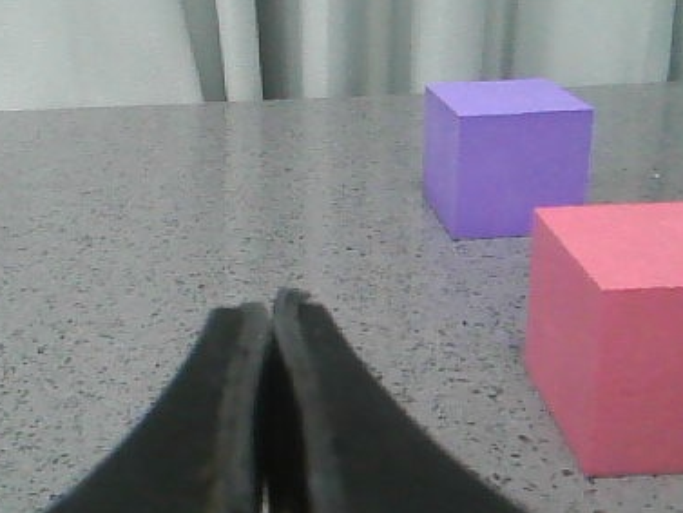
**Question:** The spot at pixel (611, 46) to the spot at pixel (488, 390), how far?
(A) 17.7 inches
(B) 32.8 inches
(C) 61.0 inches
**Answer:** (A) 17.7 inches

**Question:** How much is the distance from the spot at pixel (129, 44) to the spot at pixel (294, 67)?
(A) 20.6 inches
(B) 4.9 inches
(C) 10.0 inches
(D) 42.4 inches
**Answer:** (B) 4.9 inches

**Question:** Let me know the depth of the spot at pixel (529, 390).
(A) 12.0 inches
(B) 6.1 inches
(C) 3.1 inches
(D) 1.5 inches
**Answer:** (A) 12.0 inches

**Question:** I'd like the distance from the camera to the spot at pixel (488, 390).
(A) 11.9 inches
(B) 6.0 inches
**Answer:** (A) 11.9 inches

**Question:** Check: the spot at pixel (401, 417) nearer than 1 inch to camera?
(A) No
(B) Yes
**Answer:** (A) No

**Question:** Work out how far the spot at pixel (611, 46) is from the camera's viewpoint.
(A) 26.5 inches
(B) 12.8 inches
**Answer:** (A) 26.5 inches

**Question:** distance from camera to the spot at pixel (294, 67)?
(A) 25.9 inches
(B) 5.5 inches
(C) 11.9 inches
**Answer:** (A) 25.9 inches

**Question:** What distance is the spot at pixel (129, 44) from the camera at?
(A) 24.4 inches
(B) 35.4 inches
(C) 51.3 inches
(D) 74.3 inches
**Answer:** (A) 24.4 inches

